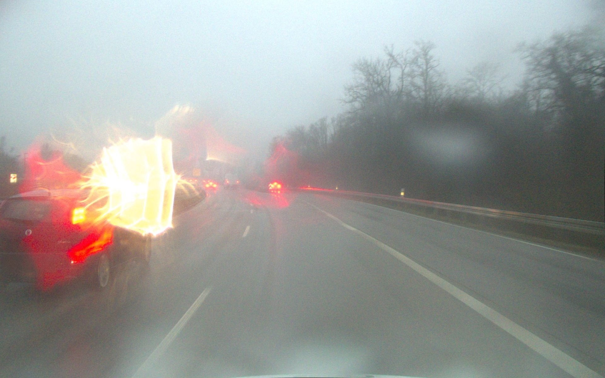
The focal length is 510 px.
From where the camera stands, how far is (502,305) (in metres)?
6.67

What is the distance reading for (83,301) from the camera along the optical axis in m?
6.60

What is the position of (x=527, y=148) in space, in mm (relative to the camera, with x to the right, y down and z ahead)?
(11903, -1924, 27497)

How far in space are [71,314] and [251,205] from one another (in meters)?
67.8

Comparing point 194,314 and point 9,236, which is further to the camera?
point 194,314

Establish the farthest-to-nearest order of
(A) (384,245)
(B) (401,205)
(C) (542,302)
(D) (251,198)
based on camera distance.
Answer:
(D) (251,198) → (B) (401,205) → (A) (384,245) → (C) (542,302)

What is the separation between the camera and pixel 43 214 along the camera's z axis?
601cm

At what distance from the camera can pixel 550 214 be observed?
861 inches

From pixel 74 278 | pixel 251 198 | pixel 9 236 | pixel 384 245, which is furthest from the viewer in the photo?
pixel 251 198

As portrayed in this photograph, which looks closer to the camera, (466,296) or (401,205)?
(466,296)

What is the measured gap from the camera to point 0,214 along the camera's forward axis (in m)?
5.65

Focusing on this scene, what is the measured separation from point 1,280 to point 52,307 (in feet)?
1.96

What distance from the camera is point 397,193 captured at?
111ft

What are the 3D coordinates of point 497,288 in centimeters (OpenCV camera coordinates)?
(295, 151, 791)

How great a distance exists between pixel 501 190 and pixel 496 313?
22.6 meters

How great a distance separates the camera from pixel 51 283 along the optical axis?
5.69 m

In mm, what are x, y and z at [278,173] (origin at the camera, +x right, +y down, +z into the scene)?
(-4249, -1680, 73977)

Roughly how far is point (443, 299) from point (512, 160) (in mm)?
22695

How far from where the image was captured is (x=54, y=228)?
584 cm

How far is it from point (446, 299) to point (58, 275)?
16.5 feet

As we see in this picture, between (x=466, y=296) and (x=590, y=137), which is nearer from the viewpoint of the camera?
(x=466, y=296)

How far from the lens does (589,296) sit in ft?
24.5

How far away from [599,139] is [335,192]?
4249 cm
